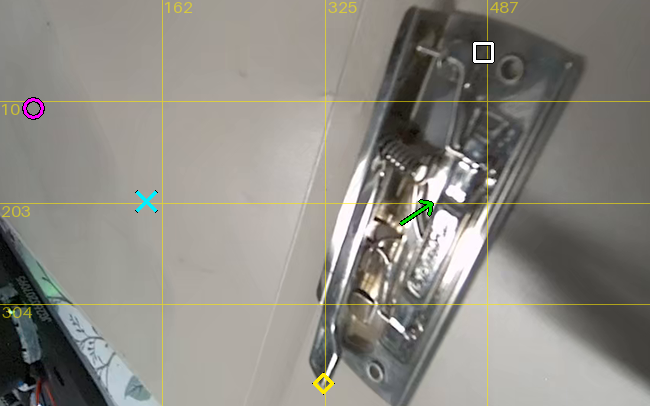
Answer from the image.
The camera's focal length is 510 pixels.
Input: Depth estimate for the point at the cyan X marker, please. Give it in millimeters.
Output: 222 mm
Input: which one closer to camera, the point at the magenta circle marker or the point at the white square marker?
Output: the point at the white square marker
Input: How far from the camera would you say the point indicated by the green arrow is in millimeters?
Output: 135 mm
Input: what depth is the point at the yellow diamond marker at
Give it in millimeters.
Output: 173 mm
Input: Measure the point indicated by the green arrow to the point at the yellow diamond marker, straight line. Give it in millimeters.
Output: 73 mm
